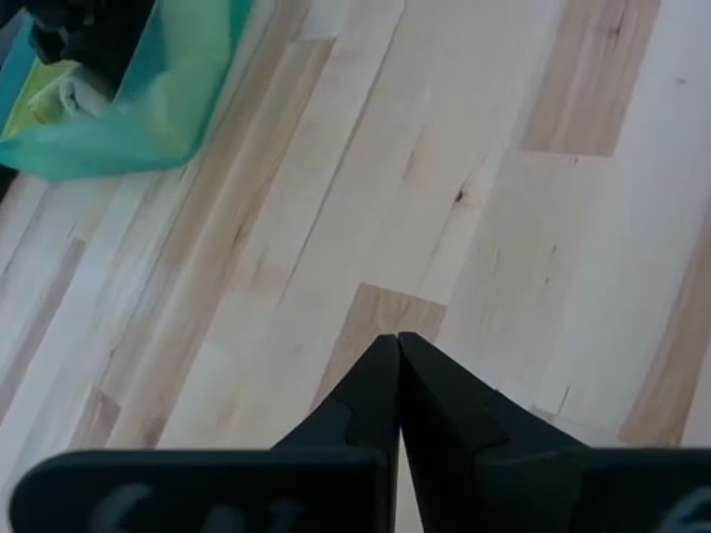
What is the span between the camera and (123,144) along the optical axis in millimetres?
326

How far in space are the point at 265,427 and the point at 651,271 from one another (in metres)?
0.17

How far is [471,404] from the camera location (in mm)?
70

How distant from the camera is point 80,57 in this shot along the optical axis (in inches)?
12.97

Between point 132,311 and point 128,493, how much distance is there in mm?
307

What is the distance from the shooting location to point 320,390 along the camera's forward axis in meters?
0.22

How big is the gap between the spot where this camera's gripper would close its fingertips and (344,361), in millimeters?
110

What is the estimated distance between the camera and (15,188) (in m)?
0.50

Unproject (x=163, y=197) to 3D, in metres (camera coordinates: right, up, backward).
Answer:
(-0.138, 0.050, -0.343)

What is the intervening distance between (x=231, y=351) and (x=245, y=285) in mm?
38

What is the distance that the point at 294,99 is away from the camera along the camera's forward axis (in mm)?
303

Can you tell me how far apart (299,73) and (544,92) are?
0.528 feet

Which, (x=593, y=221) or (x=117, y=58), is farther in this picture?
(x=117, y=58)

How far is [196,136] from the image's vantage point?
0.34m

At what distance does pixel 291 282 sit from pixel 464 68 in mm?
139

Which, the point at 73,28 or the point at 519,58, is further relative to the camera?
the point at 73,28

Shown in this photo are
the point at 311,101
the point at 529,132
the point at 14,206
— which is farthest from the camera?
the point at 14,206

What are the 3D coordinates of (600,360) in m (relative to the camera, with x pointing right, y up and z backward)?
(0.084, -0.032, -0.164)

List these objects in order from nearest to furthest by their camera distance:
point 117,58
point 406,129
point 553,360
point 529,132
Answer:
point 553,360 → point 529,132 → point 406,129 → point 117,58

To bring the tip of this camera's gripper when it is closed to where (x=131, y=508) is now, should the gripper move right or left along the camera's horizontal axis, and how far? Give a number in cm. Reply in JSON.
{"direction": "left", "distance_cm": 2.6}

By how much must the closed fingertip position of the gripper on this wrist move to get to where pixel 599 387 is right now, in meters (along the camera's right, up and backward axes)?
(0.074, -0.021, -0.052)

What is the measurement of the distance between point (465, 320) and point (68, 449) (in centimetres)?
26.4

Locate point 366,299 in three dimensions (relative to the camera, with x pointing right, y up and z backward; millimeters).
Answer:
(5, -15, -222)

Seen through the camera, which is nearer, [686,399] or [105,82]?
[686,399]

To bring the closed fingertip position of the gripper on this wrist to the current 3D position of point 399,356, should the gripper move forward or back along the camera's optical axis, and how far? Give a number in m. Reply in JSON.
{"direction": "back", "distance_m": 0.019}

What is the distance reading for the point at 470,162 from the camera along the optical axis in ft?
0.72

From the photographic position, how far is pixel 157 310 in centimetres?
29.9
